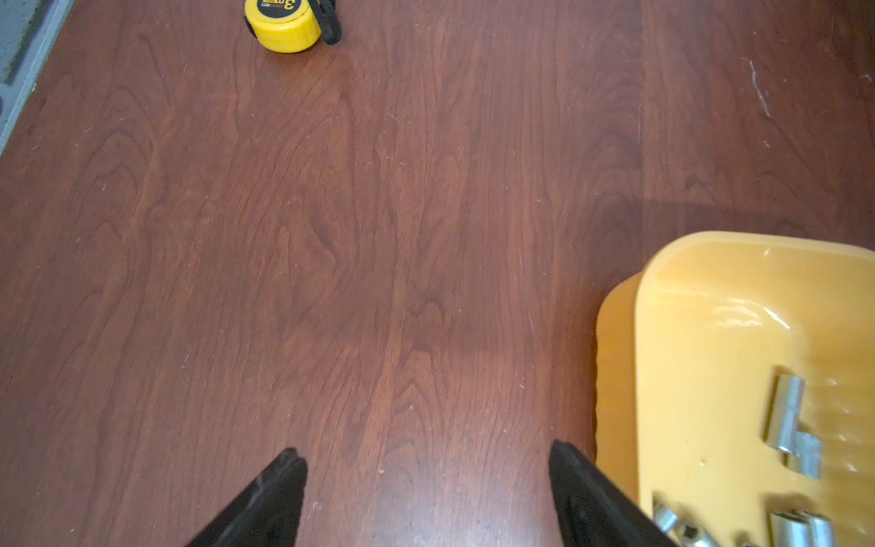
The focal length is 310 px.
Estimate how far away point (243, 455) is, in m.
0.205
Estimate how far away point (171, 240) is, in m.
0.235
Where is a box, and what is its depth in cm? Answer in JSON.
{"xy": [709, 331], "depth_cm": 22.0}
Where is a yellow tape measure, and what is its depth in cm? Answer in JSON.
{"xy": [283, 23], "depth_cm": 24.7}
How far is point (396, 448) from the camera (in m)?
0.206
